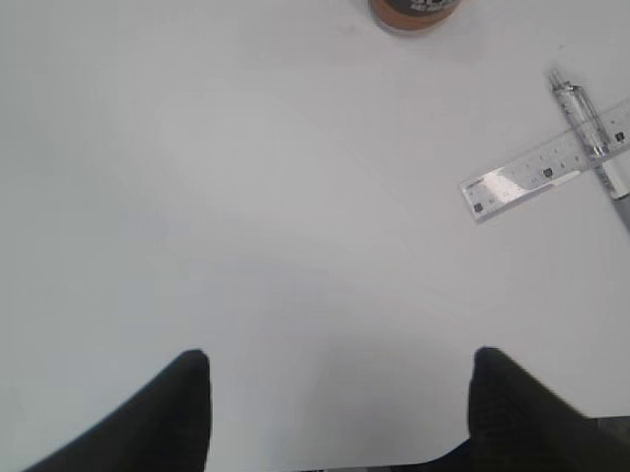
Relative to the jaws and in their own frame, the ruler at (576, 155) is 157 mm right, 1 mm up and 252 mm forward.
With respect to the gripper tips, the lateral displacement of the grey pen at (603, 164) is 174 mm right.
